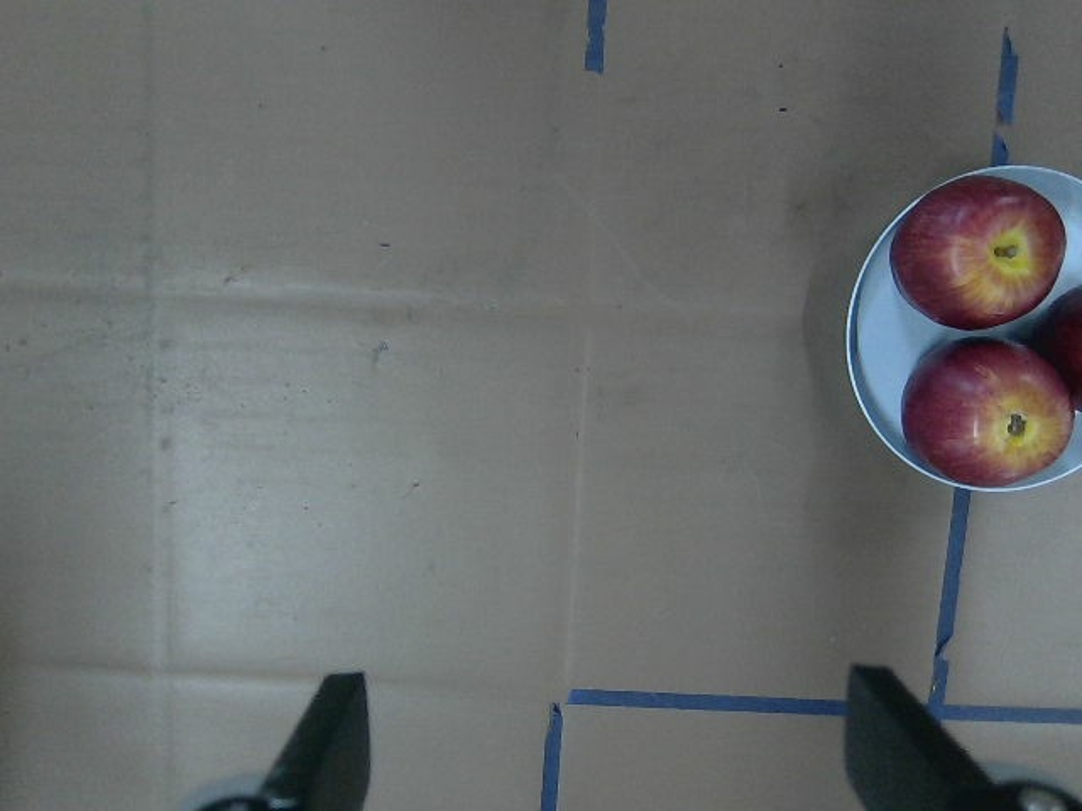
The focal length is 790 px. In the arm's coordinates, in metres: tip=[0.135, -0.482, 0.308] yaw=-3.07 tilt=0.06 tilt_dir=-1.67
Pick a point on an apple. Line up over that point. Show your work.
Apple: pixel (978, 245)
Going straight down, the gripper lands at: (561, 474)
Offset right in the image ≈ 0.205 m
Offset up in the image ≈ 0.120 m
Image right, in the arm's axes = (cos(yaw), sin(yaw)) = (cos(-3.07), sin(-3.07)) = (-0.997, -0.072)
Image up, in the arm's axes = (-sin(yaw), cos(yaw)) = (0.072, -0.997)
Move = offset right × image right + offset up × image up = 0.205 × (-0.997, -0.072) + 0.120 × (0.072, -0.997) = (-0.196, -0.134) m
Target = tip + move = (0.135, -0.482) + (-0.196, -0.134) = (-0.061, -0.616) m
Distance to move = √((-0.196)² + (-0.134)²) = 0.237 m
Already lined up (within 0.02 m)? 0.237 ≥ 0.02, so no
